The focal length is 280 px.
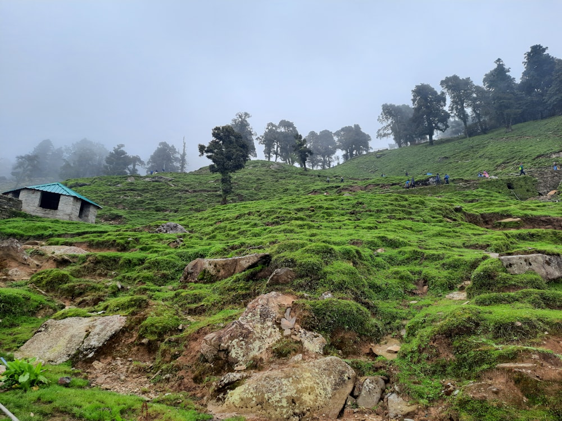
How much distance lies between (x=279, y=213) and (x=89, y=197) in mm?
34791

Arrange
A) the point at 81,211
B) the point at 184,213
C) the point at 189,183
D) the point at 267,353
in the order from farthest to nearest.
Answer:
1. the point at 189,183
2. the point at 184,213
3. the point at 81,211
4. the point at 267,353

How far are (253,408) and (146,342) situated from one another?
420 cm

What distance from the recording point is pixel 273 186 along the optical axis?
5347cm

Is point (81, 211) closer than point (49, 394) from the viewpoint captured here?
No

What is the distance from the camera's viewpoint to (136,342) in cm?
817

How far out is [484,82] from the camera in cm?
7575

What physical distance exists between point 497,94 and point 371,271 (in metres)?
78.9

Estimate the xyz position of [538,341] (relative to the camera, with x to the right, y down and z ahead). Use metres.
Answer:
(5.37, 2.73, 5.86)

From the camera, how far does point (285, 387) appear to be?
5.84 meters

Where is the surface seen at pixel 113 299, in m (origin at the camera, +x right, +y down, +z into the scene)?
(-6.15, 3.28, 10.34)

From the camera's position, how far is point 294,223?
19.6 meters

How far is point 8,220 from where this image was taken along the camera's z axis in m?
24.7

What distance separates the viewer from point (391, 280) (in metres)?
11.1

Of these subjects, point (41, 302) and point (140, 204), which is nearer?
point (41, 302)

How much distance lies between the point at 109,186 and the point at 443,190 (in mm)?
53059

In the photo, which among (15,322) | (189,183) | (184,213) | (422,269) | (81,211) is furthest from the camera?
(189,183)

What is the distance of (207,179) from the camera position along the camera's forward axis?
6034 cm

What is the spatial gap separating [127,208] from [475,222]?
41470mm

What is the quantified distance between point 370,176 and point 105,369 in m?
60.8

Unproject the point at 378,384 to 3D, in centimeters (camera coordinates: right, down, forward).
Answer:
(213, 381, 614)

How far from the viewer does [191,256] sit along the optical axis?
1544 cm

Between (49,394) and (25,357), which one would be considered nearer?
(49,394)
